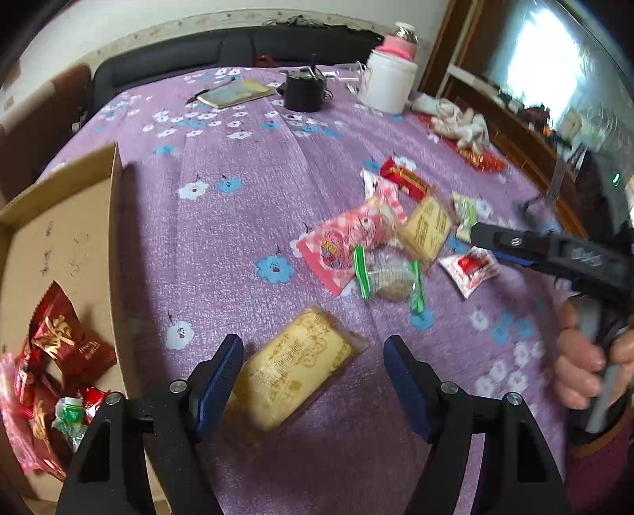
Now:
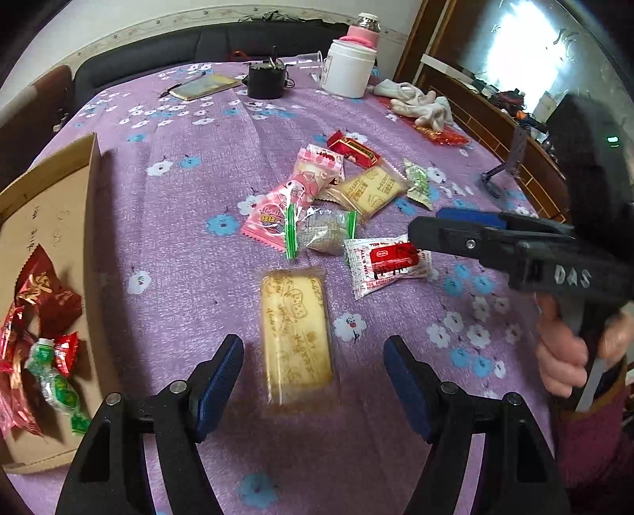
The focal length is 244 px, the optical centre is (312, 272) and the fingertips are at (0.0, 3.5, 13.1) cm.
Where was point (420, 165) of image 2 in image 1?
[469, 198]
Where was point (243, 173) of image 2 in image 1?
[292, 203]
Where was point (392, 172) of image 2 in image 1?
[443, 206]
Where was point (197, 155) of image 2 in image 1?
[236, 177]
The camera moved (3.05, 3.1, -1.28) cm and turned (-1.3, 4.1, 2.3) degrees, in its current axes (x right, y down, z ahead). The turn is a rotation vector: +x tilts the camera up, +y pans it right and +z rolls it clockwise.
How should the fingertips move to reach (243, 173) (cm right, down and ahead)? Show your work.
Match in image 1: (292, 203)
Lens distortion: too large to triangulate
Depth ≈ 19.9 cm
Right of the camera ≈ -6.3 cm
Down from the camera ≈ -8.9 cm
From the fingertips = (right, down, depth) − fingertips = (-6.3, -8.9, 19.9) − (0.0, 3.5, 13.1) = (-6.3, -12.4, 6.8) cm
Is that point where the fingertips would close? no
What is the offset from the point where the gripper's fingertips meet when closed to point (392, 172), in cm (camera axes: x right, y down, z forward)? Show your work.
Match in image 1: (443, 206)
Lens distortion: too large to triangulate
Depth ≈ 22.4 cm
Right of the camera ≈ 8.1 cm
Down from the camera ≈ -10.3 cm
From the fingertips = (right, down, depth) − fingertips = (8.1, -10.3, 22.4) − (0.0, 3.5, 13.1) = (8.1, -13.8, 9.3) cm
Is that point where the fingertips would close? no
